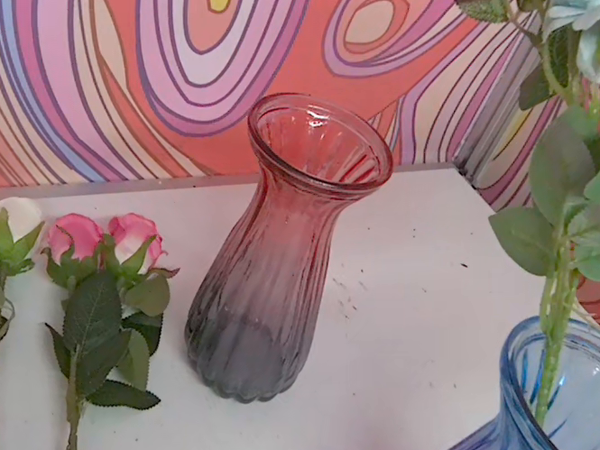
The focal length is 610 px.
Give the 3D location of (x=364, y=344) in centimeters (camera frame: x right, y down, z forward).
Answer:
(5.8, 10.4, 58.2)

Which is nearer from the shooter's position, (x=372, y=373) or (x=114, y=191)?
(x=372, y=373)

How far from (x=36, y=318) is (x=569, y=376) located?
1.268 feet

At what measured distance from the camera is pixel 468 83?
835 millimetres

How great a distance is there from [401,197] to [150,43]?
0.370 m

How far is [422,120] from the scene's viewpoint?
84.4 centimetres

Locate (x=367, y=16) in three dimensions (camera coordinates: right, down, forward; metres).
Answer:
(0.074, -0.222, 0.683)

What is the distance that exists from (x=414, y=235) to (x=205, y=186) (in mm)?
254

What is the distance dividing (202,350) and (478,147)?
588mm

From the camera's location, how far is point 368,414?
0.527 metres

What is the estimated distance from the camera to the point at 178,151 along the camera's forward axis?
67.4 cm

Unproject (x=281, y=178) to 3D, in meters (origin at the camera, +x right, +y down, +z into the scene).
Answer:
(-0.012, -0.027, 0.365)

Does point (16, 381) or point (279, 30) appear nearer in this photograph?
point (16, 381)

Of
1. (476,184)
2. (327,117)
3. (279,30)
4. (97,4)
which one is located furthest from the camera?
(476,184)

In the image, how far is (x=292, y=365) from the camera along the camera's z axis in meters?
0.479

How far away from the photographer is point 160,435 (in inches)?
17.69

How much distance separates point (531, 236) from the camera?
30.6 centimetres

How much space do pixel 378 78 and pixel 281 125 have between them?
1.226 ft

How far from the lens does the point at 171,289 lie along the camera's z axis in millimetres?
552

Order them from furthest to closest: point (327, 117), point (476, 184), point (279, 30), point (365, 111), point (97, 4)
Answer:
point (476, 184) → point (365, 111) → point (279, 30) → point (97, 4) → point (327, 117)

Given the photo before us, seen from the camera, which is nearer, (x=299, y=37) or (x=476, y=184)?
(x=299, y=37)

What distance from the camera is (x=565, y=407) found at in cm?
33.5

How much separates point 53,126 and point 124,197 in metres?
0.096
